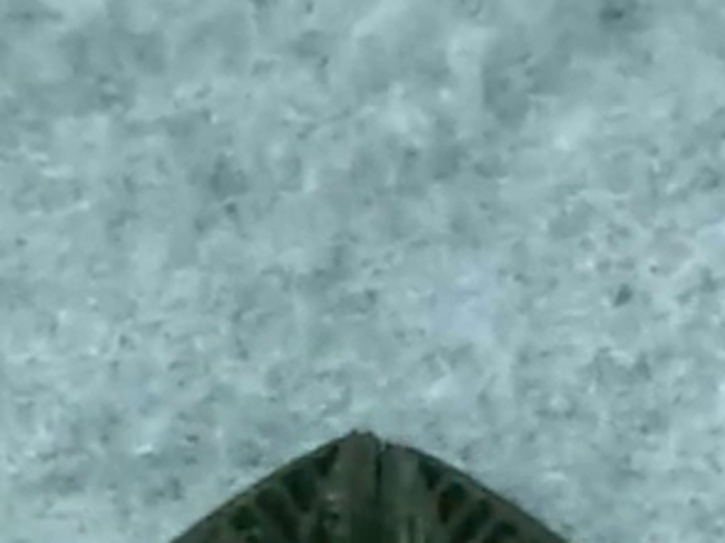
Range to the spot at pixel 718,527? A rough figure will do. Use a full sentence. The camera depth at the spot at pixel 718,527 is 11 centimetres.
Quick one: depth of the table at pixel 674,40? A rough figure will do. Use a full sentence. Seen from the camera, the table at pixel 674,40 lies at a depth of 10 centimetres.
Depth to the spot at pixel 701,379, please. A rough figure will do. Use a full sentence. The camera sees the spot at pixel 701,379 at a depth of 11 centimetres.
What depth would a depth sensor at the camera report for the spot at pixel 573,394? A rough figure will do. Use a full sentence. The distance between the lens and the spot at pixel 573,394 is 11 centimetres.
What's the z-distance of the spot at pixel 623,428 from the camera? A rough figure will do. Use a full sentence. From the viewpoint of this photo, the spot at pixel 623,428 is 11 centimetres away.
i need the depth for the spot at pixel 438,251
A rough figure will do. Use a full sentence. Looking through the camera, the spot at pixel 438,251 is about 11 centimetres away.
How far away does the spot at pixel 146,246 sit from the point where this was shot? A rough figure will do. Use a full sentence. Measured from the camera, the spot at pixel 146,246 is 11 centimetres away.
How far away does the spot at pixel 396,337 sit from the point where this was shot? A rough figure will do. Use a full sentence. The spot at pixel 396,337 sits 11 centimetres from the camera.
